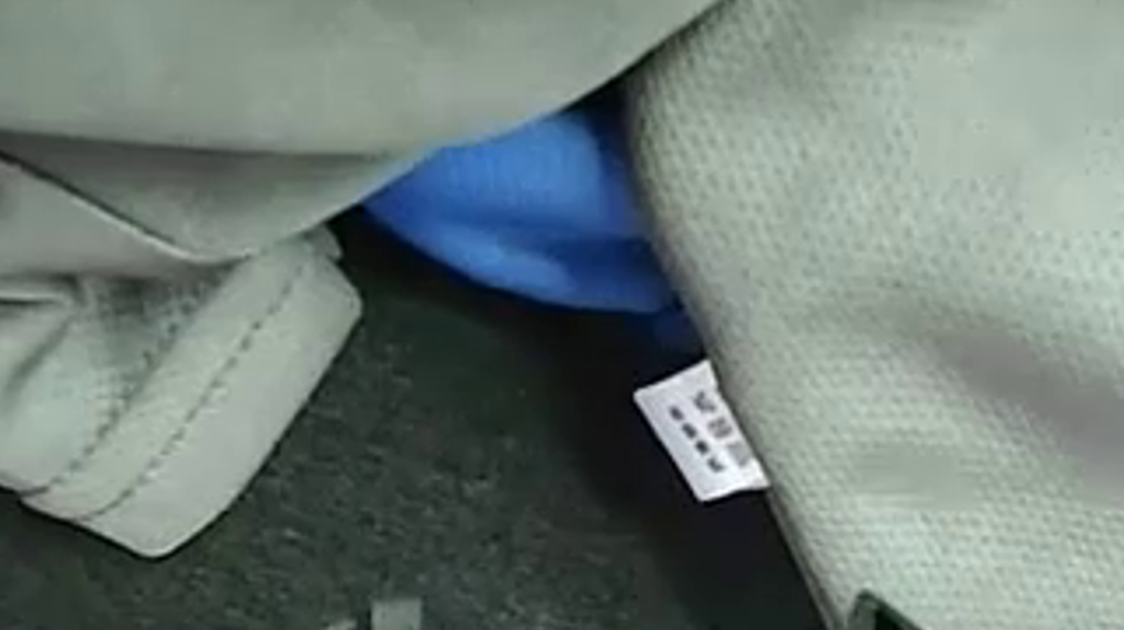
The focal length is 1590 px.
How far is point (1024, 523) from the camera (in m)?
0.159
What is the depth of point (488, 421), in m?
0.177
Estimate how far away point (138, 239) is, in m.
0.154
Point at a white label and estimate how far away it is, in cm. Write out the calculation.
Position in the image: (698, 425)
Endpoints: (670, 378), (727, 494)
Size in pixels = √((727 − 670)² + (494 − 378)²) = 129 px
Actual size ≈ 1.5 cm
Distance = focal length × actual size ÷ size in pixels = 1590 × 1.5 ÷ 129 = 18.5 cm
